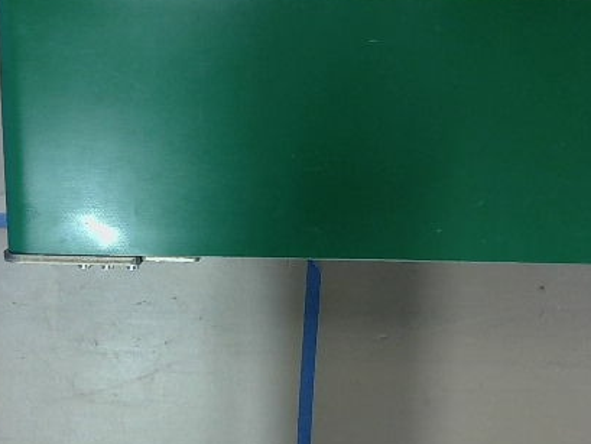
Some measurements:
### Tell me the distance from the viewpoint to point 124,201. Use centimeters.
About 38.3 cm.

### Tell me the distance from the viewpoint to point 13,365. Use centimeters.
About 46.3 cm.

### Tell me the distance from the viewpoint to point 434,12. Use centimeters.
About 38.0 cm.

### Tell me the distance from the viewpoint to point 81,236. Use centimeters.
About 38.3 cm.

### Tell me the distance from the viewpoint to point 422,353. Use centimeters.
About 48.0 cm.

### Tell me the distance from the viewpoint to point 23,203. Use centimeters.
About 38.0 cm.

